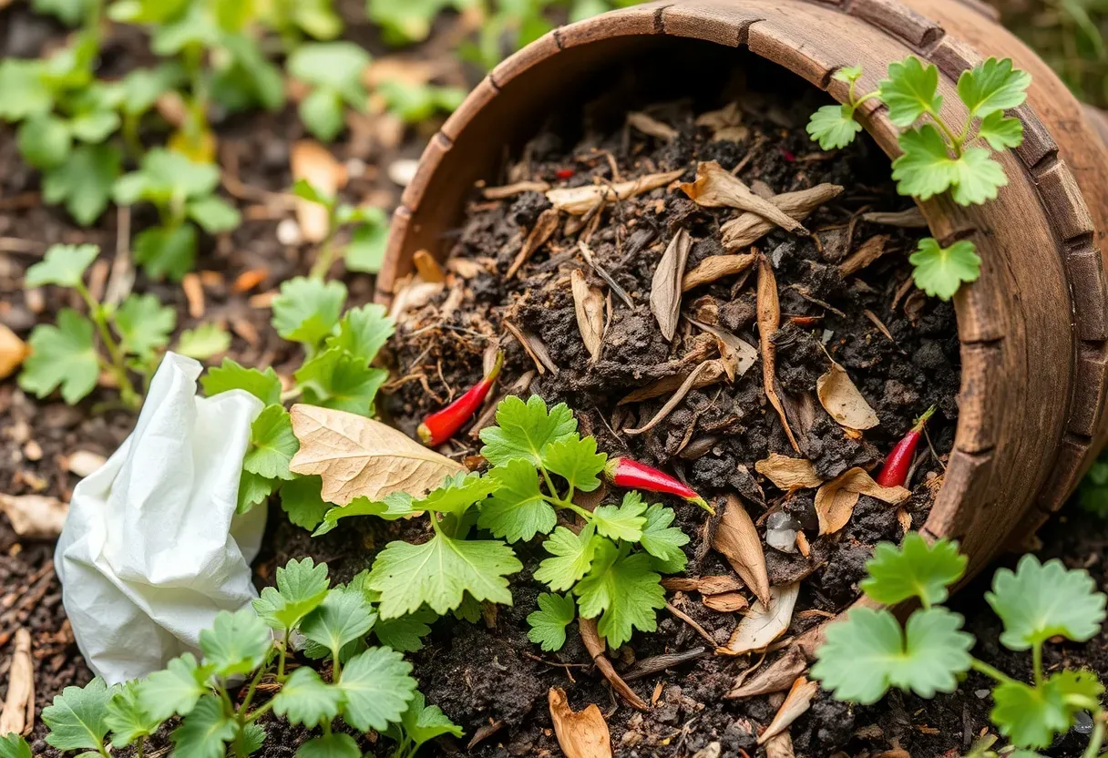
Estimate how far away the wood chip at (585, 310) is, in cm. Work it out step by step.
Edge pixels: (580, 270), (595, 362)
Actual size ~ 4.7 cm
Size in pixels = sqrt((595 - 580)**2 + (362 - 270)**2) = 93 px
Focal length ~ 2160 px
Distance from the camera = focal length * actual size / size in pixels = 2160 * 4.7 / 93 = 109.2 cm
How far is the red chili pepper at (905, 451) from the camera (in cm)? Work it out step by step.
Edge pixels: (932, 405), (891, 487)
Actual size ~ 4.5 cm
Size in pixels = sqrt((932 - 891)**2 + (487 - 405)**2) = 92 px
Distance from the camera = focal length * actual size / size in pixels = 2160 * 4.5 / 92 = 105.7 cm
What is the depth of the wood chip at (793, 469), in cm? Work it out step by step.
Edge pixels: (755, 467), (822, 481)
Actual size ~ 3.4 cm
Size in pixels = sqrt((822 - 755)**2 + (481 - 467)**2) = 68 px
Distance from the camera = focal length * actual size / size in pixels = 2160 * 3.4 / 68 = 108.0 cm
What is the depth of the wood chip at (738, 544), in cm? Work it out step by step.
Edge pixels: (722, 513), (768, 605)
Actual size ~ 5.0 cm
Size in pixels = sqrt((768 - 722)**2 + (605 - 513)**2) = 103 px
Distance from the camera = focal length * actual size / size in pixels = 2160 * 5.0 / 103 = 104.9 cm
